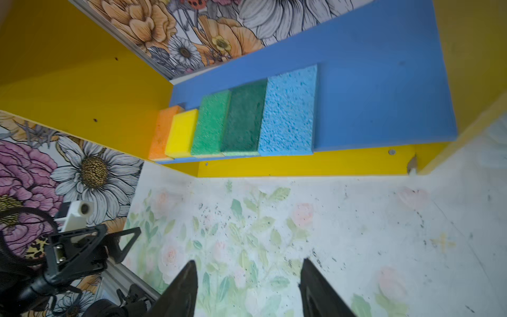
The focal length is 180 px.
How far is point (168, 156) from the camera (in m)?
0.369
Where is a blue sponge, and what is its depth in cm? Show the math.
Location: (289, 103)
Edge pixels: (285, 155), (289, 72)
Size in pixels = sqrt((289 - 285)**2 + (155 - 72)**2) = 83 px
Physical size ~ 11.9 cm
Depth = focal length * physical size / size in pixels = 180 * 11.9 / 83 = 25.8 cm
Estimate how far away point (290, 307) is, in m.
0.328
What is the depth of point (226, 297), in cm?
39.5
